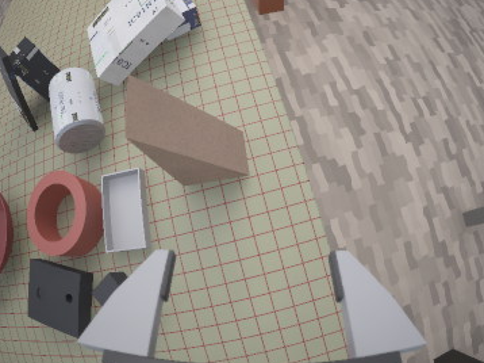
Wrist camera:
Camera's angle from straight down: 15 degrees
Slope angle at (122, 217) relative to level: 0 degrees
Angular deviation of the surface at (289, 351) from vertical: 90 degrees
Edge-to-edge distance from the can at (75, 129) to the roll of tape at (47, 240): 0.031 meters
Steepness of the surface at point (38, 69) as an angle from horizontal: 90 degrees
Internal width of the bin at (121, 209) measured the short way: 0.053 meters
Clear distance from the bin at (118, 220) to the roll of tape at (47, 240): 0.006 meters
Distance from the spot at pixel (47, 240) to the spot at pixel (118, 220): 0.103 meters
